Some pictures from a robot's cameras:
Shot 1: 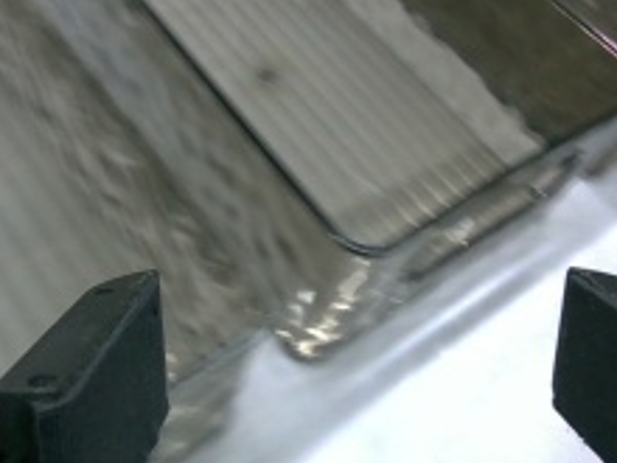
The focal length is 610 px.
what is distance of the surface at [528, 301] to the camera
25.3 cm
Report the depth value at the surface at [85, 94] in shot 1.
25.8 cm
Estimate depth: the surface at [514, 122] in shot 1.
28.1 cm
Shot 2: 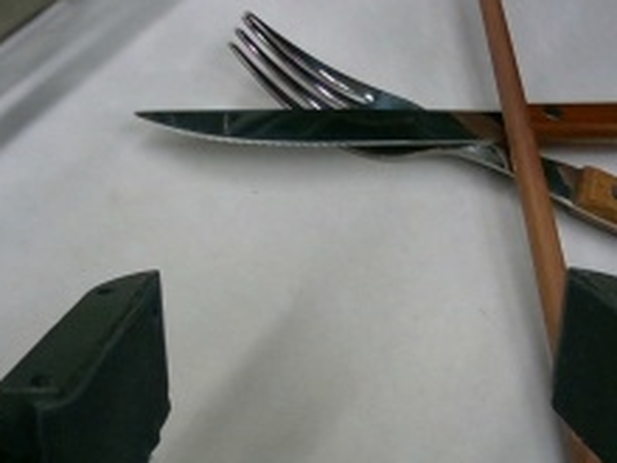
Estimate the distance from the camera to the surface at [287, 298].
15.3 cm
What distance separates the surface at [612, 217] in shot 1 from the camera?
29.2 cm
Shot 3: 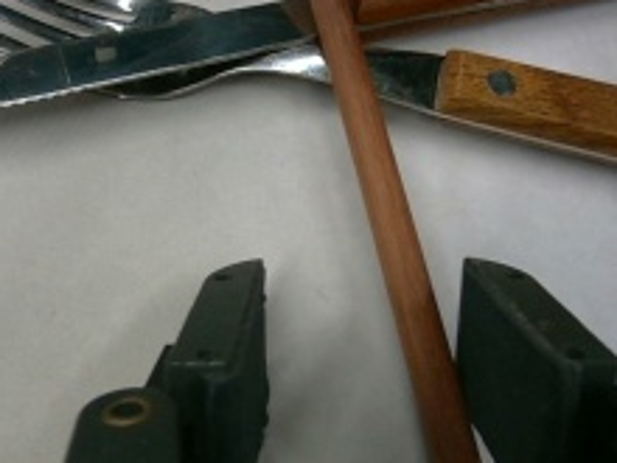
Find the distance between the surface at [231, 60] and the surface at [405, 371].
6.7 cm
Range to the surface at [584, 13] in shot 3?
13.7 cm
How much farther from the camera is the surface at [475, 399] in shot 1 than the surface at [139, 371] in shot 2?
13.6 cm
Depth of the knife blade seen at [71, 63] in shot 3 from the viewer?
11.6 cm
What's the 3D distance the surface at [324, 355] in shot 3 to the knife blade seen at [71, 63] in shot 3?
7.2 cm
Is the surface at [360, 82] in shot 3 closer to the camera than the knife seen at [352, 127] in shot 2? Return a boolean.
true
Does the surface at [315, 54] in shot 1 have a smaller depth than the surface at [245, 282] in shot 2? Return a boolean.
false
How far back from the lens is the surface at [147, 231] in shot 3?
11.5 cm
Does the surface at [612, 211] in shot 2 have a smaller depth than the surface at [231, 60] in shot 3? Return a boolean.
false
